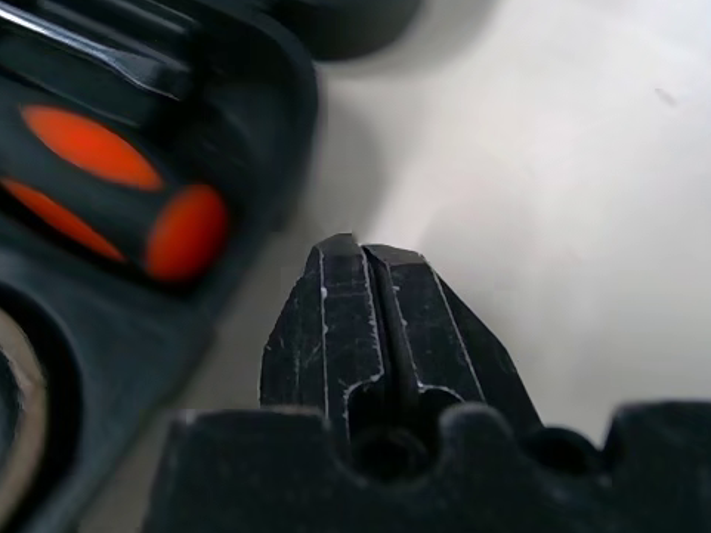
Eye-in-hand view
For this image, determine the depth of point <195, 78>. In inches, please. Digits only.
5.3
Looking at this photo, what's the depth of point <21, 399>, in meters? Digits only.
0.102
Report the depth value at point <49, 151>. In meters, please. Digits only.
0.114
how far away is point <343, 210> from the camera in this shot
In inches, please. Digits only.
5.2
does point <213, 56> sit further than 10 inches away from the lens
no
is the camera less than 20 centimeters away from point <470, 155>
yes
